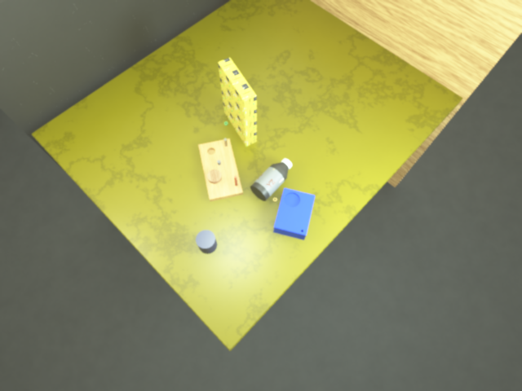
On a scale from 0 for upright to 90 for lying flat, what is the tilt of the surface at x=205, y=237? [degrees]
90
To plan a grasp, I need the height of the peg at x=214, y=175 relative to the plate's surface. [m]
0.013
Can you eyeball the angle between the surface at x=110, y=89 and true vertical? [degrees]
90
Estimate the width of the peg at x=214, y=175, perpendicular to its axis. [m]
0.039
